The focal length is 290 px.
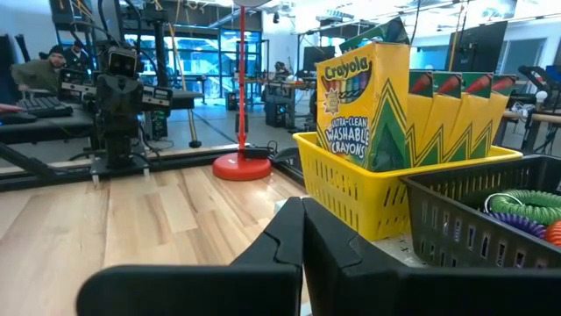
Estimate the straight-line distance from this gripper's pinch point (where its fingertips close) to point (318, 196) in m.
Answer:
0.142

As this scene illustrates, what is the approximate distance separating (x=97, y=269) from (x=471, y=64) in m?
3.210

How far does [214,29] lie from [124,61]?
5157 millimetres

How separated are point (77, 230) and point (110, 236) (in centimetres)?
6.3

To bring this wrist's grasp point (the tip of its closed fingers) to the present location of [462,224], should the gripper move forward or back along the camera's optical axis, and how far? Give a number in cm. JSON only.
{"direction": "forward", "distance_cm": 3.6}

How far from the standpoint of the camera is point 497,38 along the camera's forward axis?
2.465 meters

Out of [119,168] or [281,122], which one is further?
[281,122]

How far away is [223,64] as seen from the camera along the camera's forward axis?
528.8 centimetres

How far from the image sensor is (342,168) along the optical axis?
198 millimetres

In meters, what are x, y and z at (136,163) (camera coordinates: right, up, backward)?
(-0.349, -0.008, -0.693)

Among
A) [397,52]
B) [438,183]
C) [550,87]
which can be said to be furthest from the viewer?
[550,87]

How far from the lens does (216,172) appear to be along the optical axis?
2.269 ft

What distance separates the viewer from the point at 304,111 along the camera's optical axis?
208.83 inches

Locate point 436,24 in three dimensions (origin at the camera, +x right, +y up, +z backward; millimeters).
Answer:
(2507, 2163, -4476)

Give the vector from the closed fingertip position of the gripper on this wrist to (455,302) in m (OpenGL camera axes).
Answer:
(0.011, 0.001, 0.075)

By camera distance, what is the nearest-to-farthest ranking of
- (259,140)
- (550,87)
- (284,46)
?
1. (550,87)
2. (259,140)
3. (284,46)

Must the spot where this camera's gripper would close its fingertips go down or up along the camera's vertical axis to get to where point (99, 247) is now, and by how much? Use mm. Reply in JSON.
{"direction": "down", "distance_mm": 108}

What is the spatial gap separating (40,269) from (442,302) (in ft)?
1.562

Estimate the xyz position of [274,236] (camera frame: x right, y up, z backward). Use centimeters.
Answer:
(-0.1, -1.9, -7.2)

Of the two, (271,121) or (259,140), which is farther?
(271,121)

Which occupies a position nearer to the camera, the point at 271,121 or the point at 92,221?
the point at 92,221

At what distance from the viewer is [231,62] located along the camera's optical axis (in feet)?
17.438

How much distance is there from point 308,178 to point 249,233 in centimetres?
23.8

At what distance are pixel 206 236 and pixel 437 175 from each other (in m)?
0.354

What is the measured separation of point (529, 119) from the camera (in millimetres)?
2087

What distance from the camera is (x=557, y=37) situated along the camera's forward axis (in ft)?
12.253

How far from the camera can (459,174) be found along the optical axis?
200 mm
